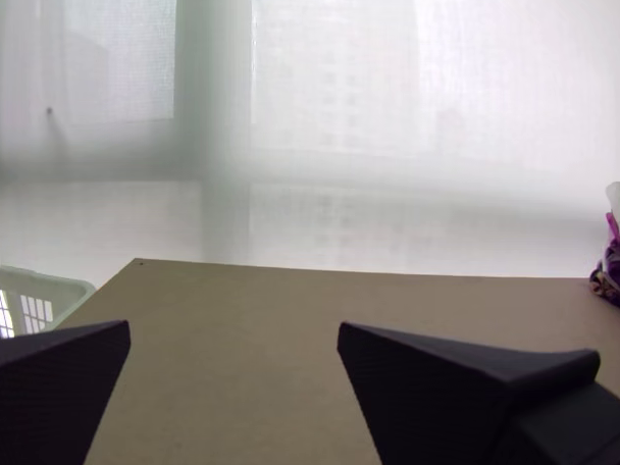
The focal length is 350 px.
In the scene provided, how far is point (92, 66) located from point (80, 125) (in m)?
0.116

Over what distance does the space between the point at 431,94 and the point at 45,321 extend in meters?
0.784

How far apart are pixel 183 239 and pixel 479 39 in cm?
70.2

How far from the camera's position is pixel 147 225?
594 mm

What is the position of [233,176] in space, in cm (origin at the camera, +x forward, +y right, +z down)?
(59.5, -13.2, -9.7)

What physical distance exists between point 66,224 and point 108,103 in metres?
0.256

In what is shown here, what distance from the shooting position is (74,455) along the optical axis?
5.7 cm

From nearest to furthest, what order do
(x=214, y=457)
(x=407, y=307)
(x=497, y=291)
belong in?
(x=214, y=457)
(x=407, y=307)
(x=497, y=291)

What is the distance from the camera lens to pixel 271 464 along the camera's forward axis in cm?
20.4

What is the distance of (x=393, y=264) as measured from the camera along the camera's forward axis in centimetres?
66.6

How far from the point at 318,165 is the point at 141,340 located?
410 mm

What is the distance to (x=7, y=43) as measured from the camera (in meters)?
0.445

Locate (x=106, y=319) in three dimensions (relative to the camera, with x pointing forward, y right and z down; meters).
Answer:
(0.353, -0.235, 0.104)

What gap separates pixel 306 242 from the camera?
0.641 meters

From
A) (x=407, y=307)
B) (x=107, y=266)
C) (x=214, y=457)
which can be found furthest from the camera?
(x=107, y=266)

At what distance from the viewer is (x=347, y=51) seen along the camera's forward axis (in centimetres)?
55.5

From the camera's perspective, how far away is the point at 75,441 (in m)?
0.058

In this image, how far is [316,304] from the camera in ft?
1.496

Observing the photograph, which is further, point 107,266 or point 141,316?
point 107,266

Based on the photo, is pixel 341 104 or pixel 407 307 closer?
pixel 407 307

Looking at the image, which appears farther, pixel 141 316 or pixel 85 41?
pixel 85 41

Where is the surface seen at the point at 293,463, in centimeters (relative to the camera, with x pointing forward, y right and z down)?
(20.6, -0.4, 15.9)

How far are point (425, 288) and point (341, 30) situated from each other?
0.450 m
